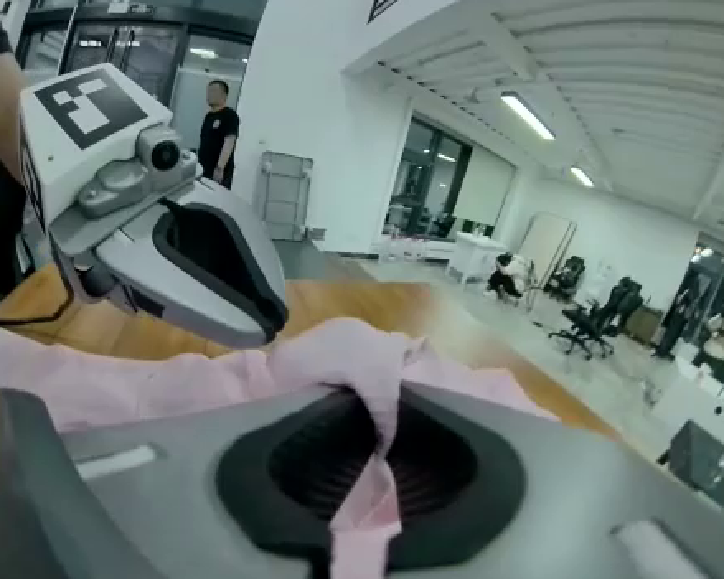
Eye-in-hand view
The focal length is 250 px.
[request] i need the depth for point (338,61)
[reply] approximately 2.44 m
[request] Determine whether point (305,150) is located at a distance greater than 2 m from the camera. Yes or no?
[reply] yes
[request] Camera distance of point (297,121)?
[reply] approximately 2.70 m
[request] Where along the depth axis is point (460,320), counting from the camera?
[reply] approximately 0.59 m
[request] I'd like the distance from the camera to point (474,197).
[reply] approximately 4.86 m
[request] Who is nearer to the camera, point (546,83) or point (550,254)?
[reply] point (546,83)
